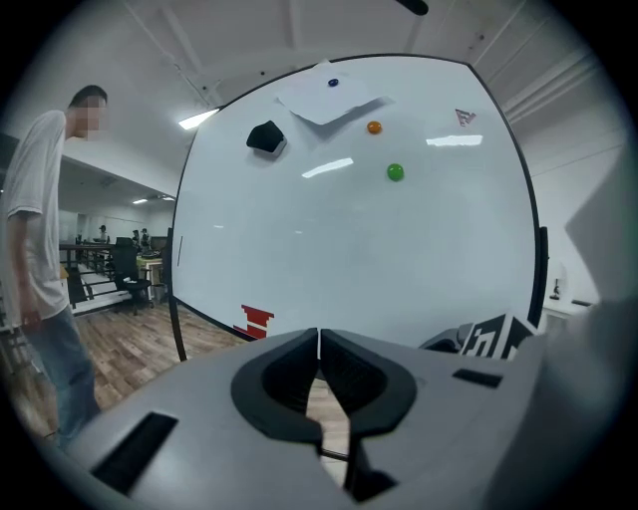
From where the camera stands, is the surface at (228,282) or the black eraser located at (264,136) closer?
the black eraser located at (264,136)

